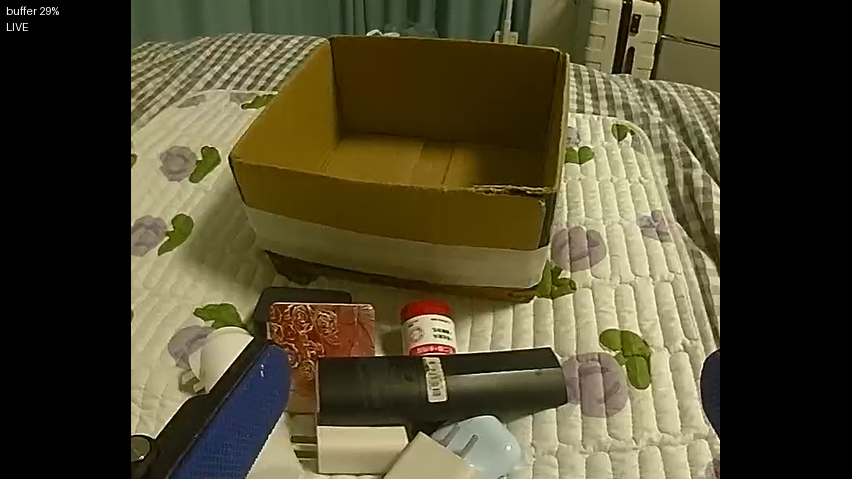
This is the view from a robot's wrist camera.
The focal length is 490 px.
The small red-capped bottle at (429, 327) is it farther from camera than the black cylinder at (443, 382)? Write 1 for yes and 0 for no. 1
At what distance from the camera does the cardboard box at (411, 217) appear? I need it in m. 0.303 m
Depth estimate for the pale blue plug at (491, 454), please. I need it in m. 0.256 m
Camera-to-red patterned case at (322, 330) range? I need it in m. 0.302 m
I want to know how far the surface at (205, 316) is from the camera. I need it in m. 0.342 m
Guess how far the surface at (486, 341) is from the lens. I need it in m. 0.340 m
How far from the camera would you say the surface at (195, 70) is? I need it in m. 0.611 m
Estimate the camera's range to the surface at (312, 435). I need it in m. 0.270 m
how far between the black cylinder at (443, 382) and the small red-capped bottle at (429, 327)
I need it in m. 0.051 m
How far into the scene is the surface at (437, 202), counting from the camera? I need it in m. 0.291 m
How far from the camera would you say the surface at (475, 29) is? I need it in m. 2.217 m
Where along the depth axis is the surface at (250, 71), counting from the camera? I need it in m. 0.609 m
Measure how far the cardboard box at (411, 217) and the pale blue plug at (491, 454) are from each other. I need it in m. 0.148 m
